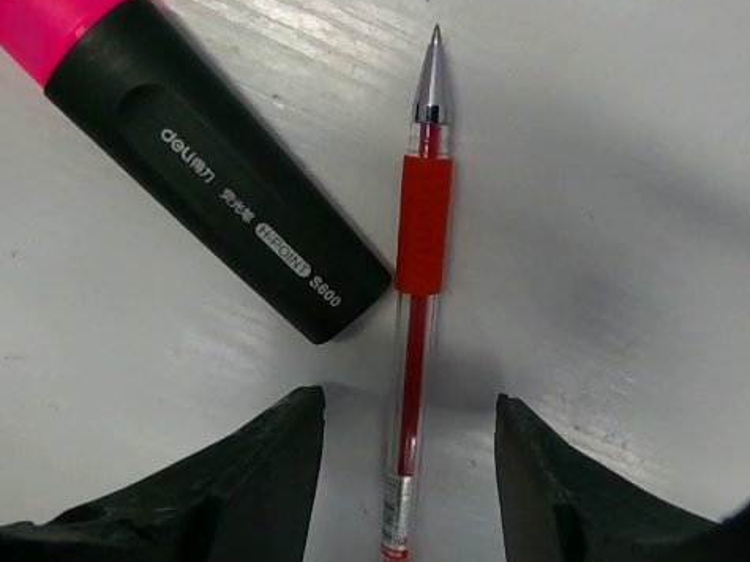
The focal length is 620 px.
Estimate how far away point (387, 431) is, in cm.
15.5
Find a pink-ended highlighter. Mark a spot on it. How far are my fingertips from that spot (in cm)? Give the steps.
Where the fingertips would meet: pixel (404, 406), depth ≈ 14.9 cm
Pink-ended highlighter: pixel (73, 19), depth ≈ 10.9 cm
Forward = object depth − fingertip depth = 10.9 − 14.9 = -4.0 cm
Right of the fingertips ≈ -5.7 cm
Down from the fingertips ≈ -7.3 cm
Distance = √(forward² + right² + down²) = √((-4.0)² + (-5.7)² + (-7.3)²) = 10.1 cm
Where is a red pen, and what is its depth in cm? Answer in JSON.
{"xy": [427, 172], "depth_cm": 12.9}
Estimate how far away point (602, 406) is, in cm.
15.6
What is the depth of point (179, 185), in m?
0.12
